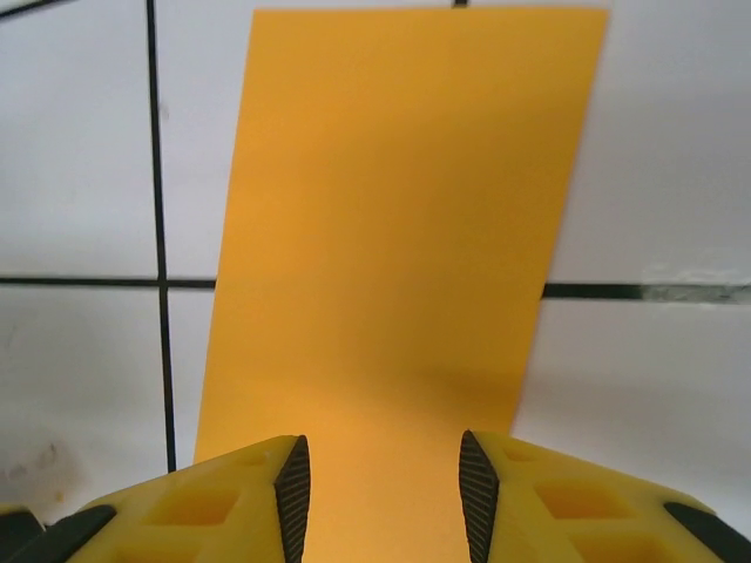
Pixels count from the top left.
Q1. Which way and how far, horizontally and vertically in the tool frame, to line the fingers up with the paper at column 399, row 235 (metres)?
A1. You'd move 0.004 metres right and 0.030 metres up.

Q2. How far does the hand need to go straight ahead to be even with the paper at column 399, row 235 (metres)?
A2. The paper at column 399, row 235: 0.048 metres.

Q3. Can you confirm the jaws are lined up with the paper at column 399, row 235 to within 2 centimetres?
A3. no

